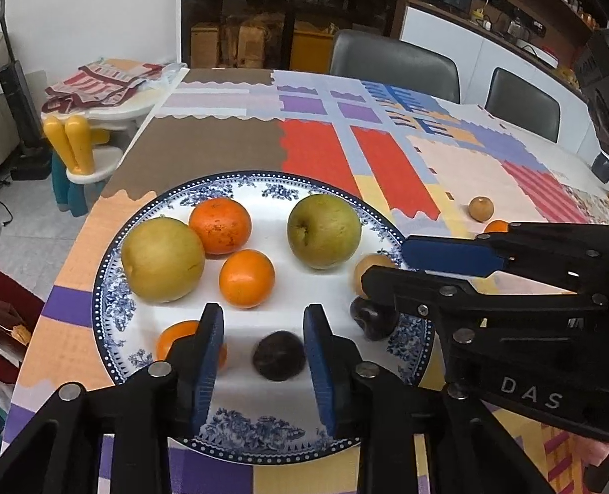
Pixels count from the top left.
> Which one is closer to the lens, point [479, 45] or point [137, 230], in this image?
point [137, 230]
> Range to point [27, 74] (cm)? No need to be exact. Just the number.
96
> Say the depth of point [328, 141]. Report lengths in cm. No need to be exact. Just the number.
35
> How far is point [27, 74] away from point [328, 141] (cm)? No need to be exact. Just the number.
185
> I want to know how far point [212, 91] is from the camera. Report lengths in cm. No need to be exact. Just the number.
41
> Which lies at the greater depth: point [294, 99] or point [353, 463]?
point [294, 99]
